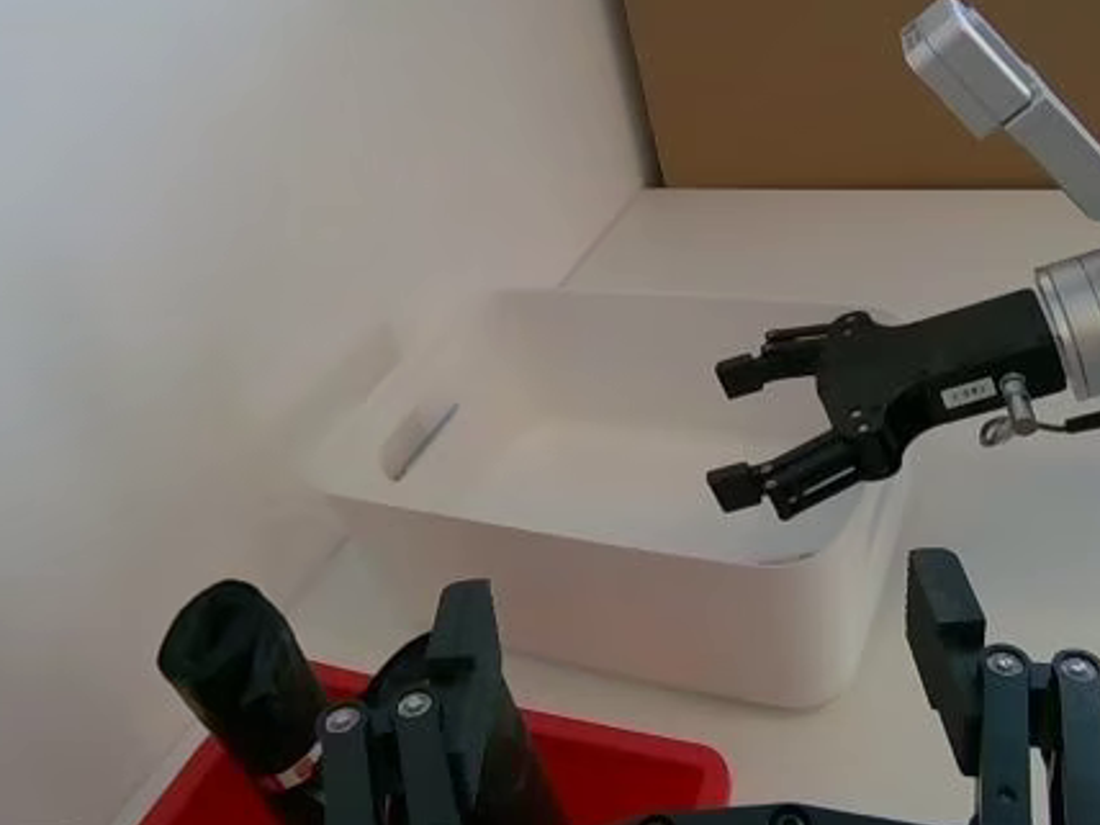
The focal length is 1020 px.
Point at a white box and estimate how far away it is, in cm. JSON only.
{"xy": [533, 458], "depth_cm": 68.4}
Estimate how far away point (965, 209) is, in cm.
84.4
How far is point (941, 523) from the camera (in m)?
0.570
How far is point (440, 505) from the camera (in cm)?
63.8
